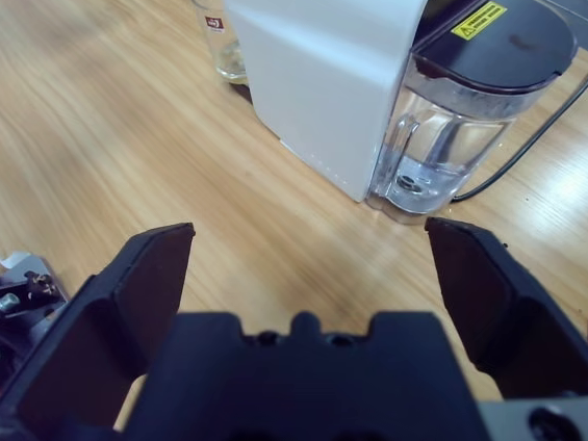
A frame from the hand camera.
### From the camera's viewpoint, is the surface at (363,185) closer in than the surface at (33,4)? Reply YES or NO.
YES

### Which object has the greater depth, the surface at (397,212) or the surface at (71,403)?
surface at (397,212)

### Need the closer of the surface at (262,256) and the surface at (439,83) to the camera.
surface at (439,83)

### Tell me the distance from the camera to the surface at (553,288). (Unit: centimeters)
27.2

